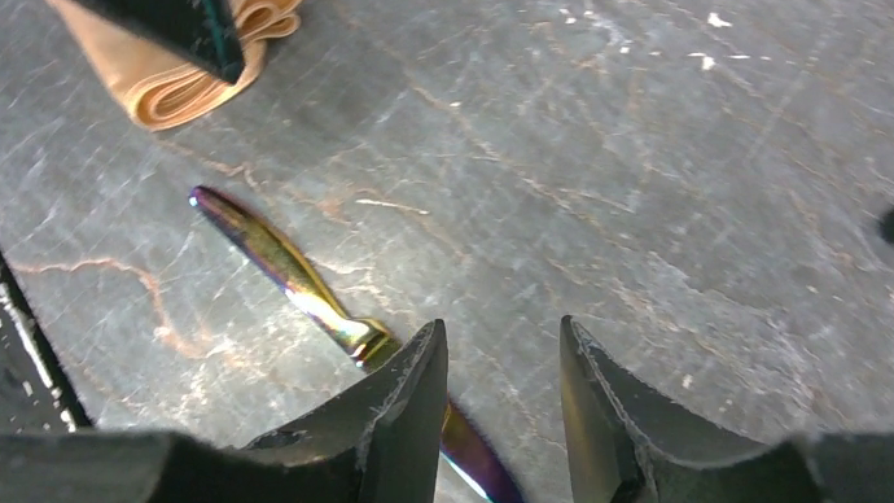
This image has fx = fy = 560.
Operator: The iridescent knife, relative to the gripper: left side or right side?
Robot: left
Operator: In the approach direction, what's the distance between the fingertips and the iridescent knife? [m]
Robot: 0.052 m
